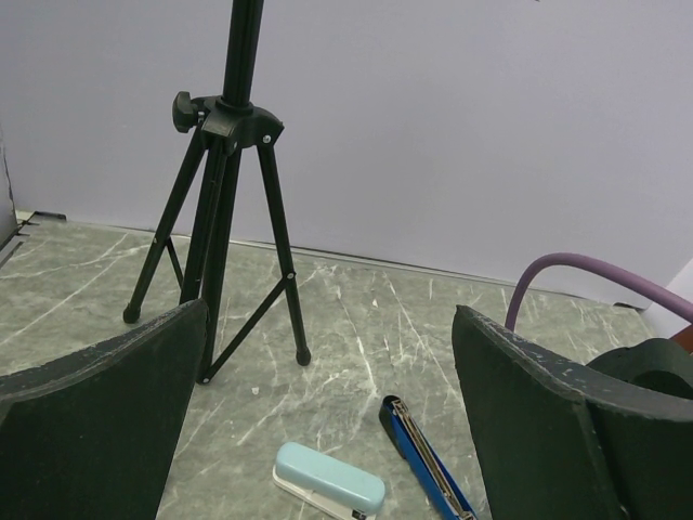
Operator: Find the distance between the black music stand tripod near x=222, y=217 and the camera.
A. 73.2 centimetres
B. 33.6 centimetres
Robot: B.
Operator: Find the depth of pixel x=391, y=441.
A. 92.3 centimetres
B. 47.3 centimetres
Robot: B.
Operator: Camera-to-pixel x=212, y=296 range?
A. 18.5 centimetres
B. 39.1 centimetres
C. 56.8 centimetres
D. 26.9 centimetres
Robot: B.
Operator: Quick one: depth of pixel x=420, y=55?
A. 58.2 centimetres
B. 97.3 centimetres
C. 162.9 centimetres
Robot: A.
Operator: Find the depth of pixel x=79, y=88.
A. 32.0 centimetres
B. 18.5 centimetres
C. 55.1 centimetres
D. 94.9 centimetres
Robot: C.
Operator: What's the distance to pixel x=663, y=228 from the camera position?
A. 170.2 centimetres
B. 78.9 centimetres
Robot: B.
Operator: How far apart are the black music stand tripod near x=222, y=217 and pixel x=79, y=88 in real space, point to point?
A. 16.1 centimetres
B. 38.3 centimetres
C. 24.9 centimetres
D. 10.5 centimetres
Robot: B.
Operator: Between pixel x=227, y=355 and pixel x=388, y=74, which is at greater depth?
A. pixel x=227, y=355
B. pixel x=388, y=74
Robot: B.
